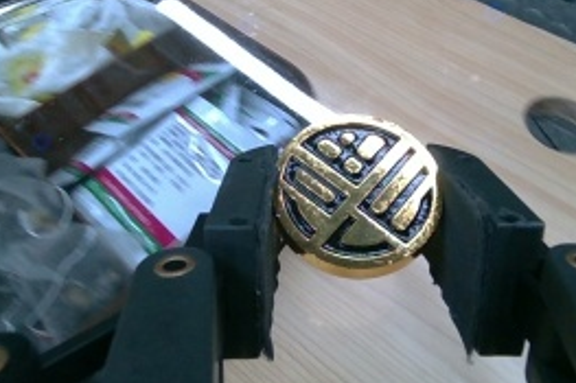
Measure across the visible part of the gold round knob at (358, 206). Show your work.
True size ~ 3.2 cm
Opposite edges: (358, 117), (358, 276)
Apparent size = 276 - 117 = 159 px
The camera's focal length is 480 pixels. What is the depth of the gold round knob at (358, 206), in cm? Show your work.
Depth = focal length * true size / apparent size = 480 * 3.2 / 159 = 9.7 cm
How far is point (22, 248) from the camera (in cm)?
19.5
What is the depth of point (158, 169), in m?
0.23
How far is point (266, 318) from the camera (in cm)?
7.5
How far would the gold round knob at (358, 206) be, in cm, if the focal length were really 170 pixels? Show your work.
Depth = focal length * true size / apparent size = 170 * 3.2 / 159 = 3.4 cm
